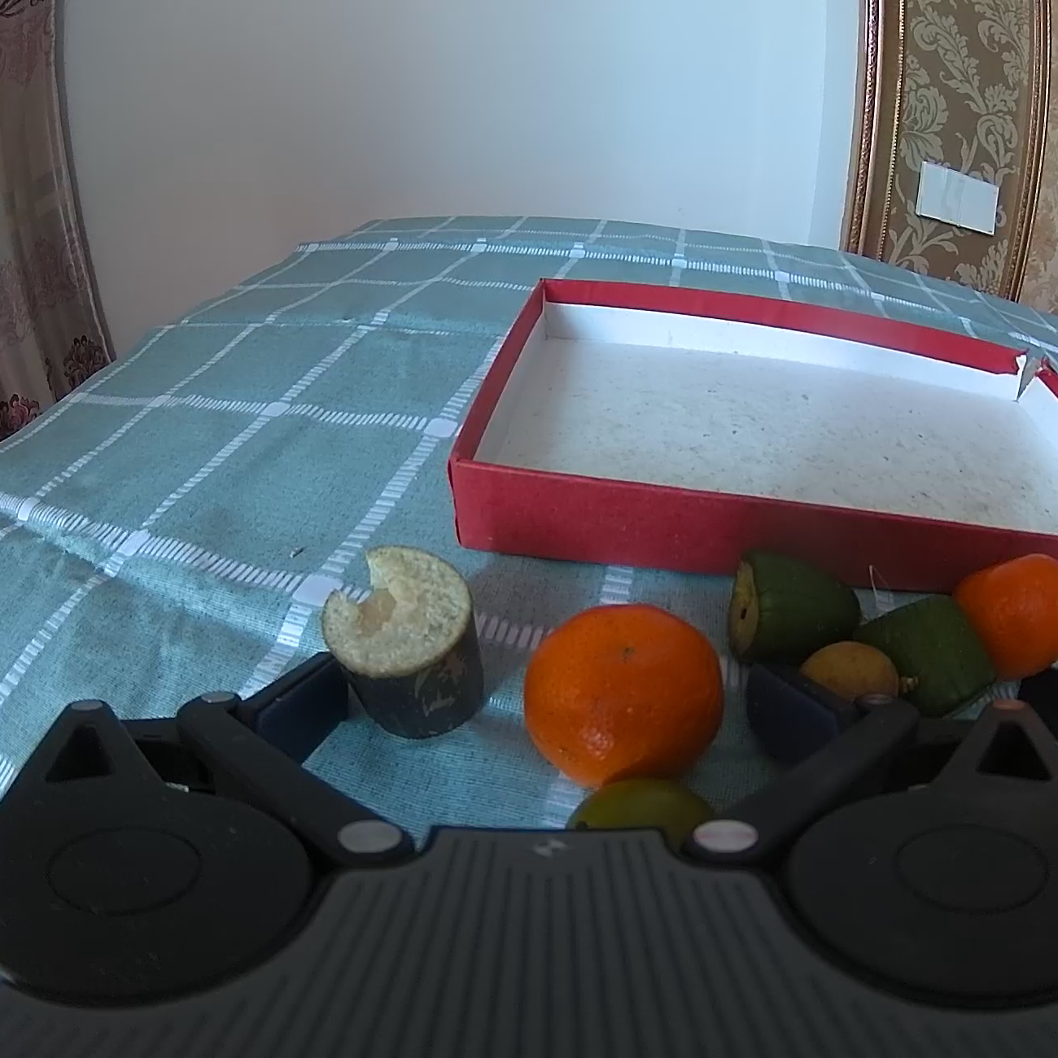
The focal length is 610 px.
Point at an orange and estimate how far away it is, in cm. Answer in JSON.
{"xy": [626, 684], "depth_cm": 11.6}
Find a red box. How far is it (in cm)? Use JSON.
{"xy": [630, 383], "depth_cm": 28.6}
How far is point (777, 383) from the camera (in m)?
0.29
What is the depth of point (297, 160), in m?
0.72
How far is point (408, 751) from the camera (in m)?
0.14
